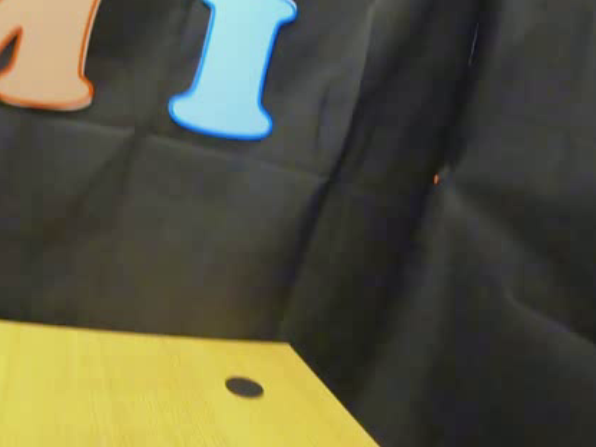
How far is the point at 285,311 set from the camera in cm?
83.8

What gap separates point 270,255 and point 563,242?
0.50 metres

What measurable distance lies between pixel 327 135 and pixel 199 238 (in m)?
0.29

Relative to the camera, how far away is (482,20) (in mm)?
851

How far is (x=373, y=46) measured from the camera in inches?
30.43

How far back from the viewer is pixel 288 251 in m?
0.81

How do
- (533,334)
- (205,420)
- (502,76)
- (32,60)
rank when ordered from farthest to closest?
(502,76) → (533,334) → (32,60) → (205,420)

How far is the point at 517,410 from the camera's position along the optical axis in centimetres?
69.3

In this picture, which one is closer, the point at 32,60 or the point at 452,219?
the point at 32,60

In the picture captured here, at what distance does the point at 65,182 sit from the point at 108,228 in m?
0.10

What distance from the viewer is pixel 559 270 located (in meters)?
0.69

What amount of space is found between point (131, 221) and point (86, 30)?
0.34m

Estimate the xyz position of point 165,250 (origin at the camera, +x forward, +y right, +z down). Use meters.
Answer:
(0.713, -0.204, 0.043)

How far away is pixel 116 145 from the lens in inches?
25.47

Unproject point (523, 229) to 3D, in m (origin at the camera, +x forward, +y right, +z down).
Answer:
(0.764, 0.396, -0.008)

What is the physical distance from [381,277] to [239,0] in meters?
0.62

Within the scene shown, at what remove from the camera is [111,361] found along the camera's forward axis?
53.9 cm

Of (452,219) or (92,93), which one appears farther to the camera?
(452,219)

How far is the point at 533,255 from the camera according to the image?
2.427ft

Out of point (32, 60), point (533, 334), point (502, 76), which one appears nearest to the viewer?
point (32, 60)

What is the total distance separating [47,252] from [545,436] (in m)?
0.86

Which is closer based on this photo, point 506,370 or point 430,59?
point 506,370

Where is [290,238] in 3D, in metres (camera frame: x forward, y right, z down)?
(0.804, -0.012, 0.027)
